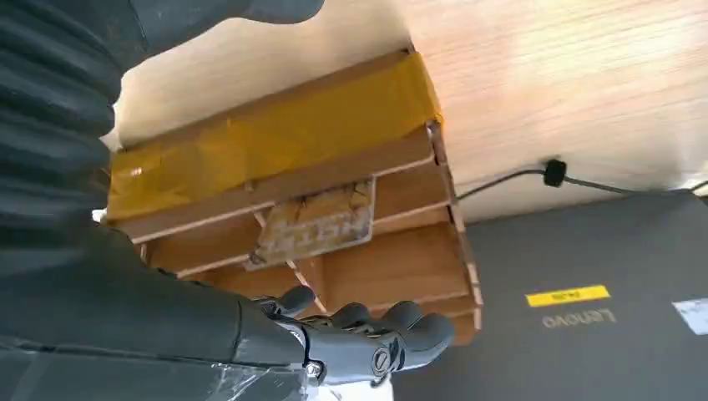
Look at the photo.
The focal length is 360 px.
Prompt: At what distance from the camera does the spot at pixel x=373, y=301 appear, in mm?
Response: Close to 250 millimetres.

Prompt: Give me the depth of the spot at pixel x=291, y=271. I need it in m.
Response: Its depth is about 0.289 metres.

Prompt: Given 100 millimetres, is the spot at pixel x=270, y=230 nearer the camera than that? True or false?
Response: false

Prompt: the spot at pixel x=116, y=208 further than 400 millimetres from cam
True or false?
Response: false

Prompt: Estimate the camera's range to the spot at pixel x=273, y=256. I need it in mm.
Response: About 146 millimetres from the camera.

